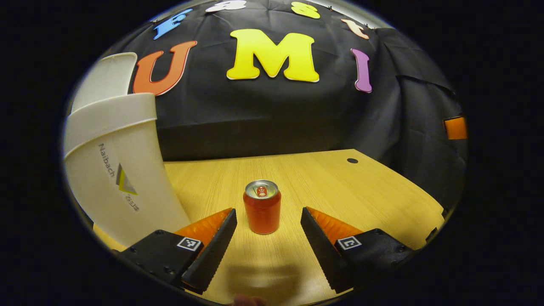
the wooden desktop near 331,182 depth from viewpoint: 37.1 cm
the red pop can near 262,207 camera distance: 18.2 cm
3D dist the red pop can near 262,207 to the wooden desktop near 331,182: 27.1 cm
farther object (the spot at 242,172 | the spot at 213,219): the spot at 242,172
